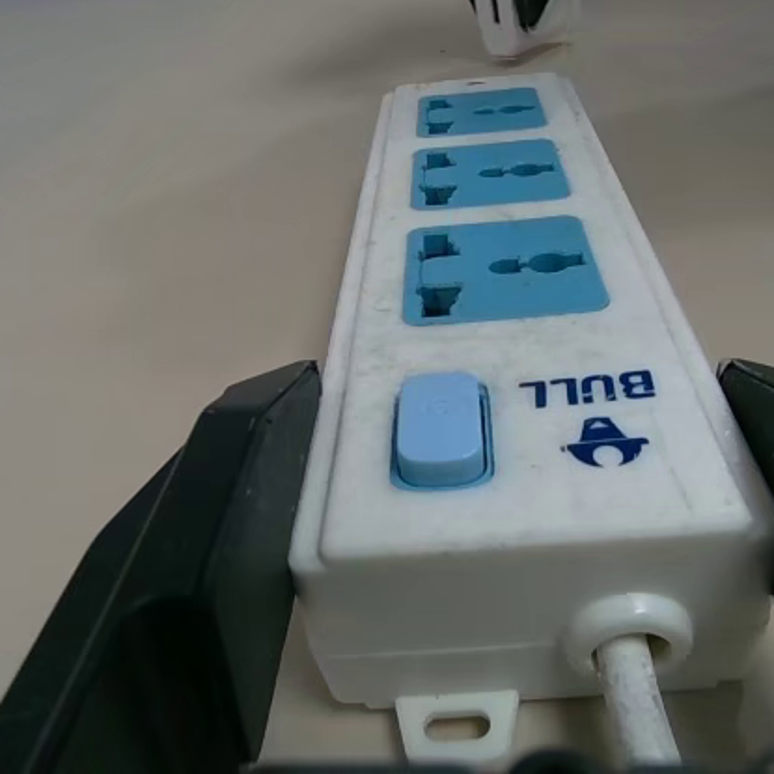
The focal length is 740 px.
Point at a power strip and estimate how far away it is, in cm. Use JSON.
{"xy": [532, 493], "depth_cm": 8.5}
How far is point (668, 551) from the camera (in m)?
0.079
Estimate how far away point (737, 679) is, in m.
0.093
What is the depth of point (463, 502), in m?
0.084
